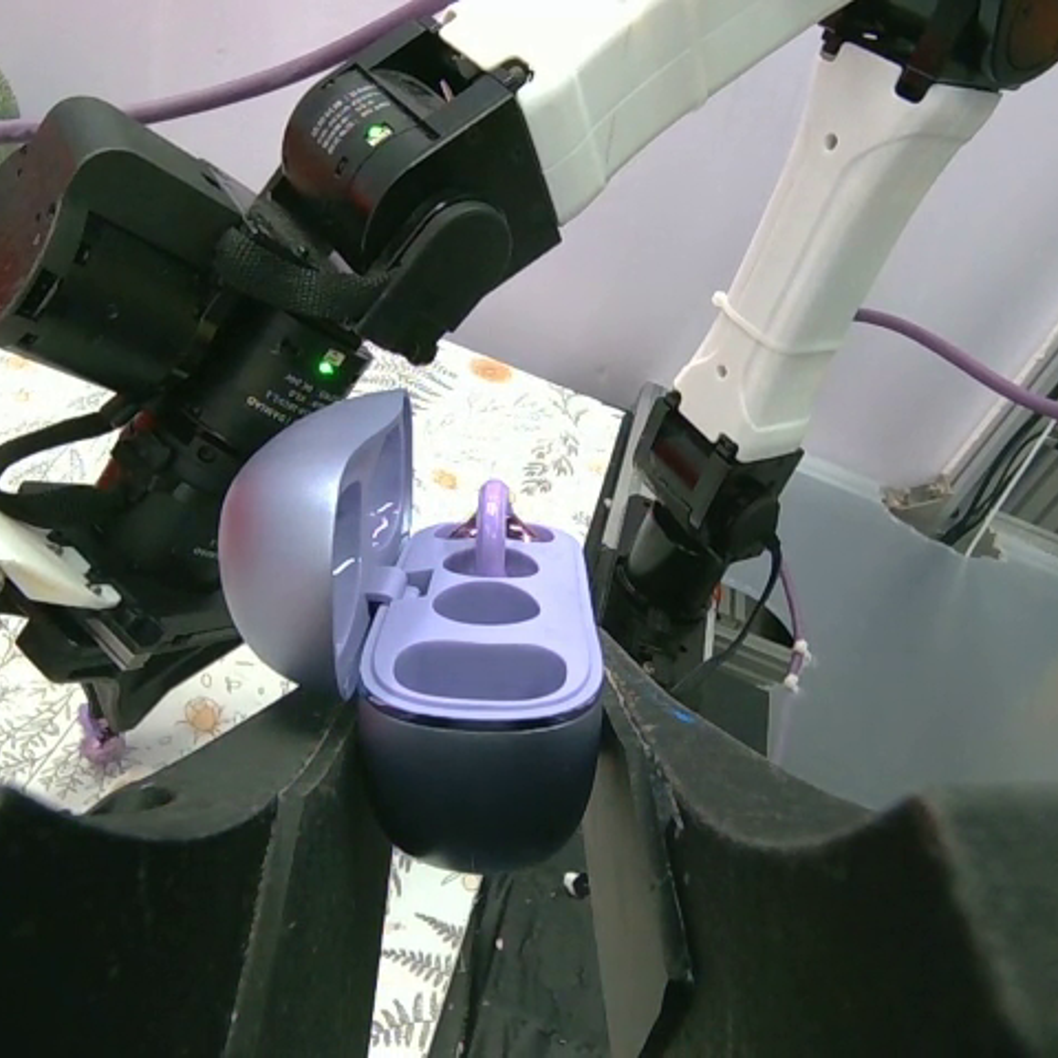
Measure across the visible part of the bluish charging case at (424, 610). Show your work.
True size ≈ 5.5 cm
Edge pixels: (290, 426), (578, 819)
Size in pixels = √((578 - 290)² + (819 - 426)²) = 487 px
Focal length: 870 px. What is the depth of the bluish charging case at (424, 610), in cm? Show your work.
Depth = focal length · true size / size in pixels = 870 · 5.5 / 487 = 9.8 cm
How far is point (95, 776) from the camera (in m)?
0.378
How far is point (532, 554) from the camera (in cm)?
12.0
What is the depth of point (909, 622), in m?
0.653
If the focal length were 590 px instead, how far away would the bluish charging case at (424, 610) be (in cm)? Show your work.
Depth = focal length · true size / size in pixels = 590 · 5.5 / 487 = 6.7 cm
